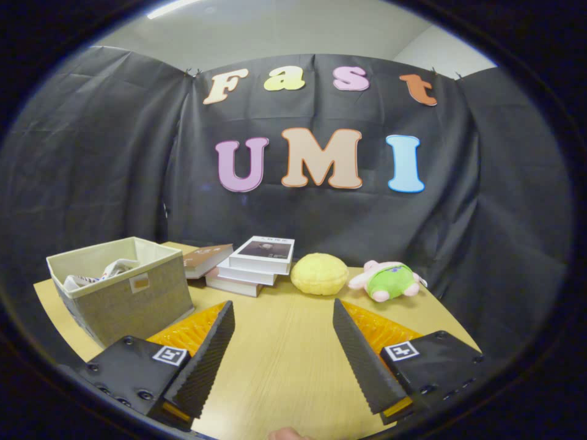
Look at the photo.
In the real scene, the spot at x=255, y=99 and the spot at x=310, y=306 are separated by 1256 mm, point to point.
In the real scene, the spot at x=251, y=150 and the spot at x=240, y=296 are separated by 869 mm, point to point.
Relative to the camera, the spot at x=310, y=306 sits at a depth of 477 mm.
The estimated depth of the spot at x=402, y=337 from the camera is 78 mm.
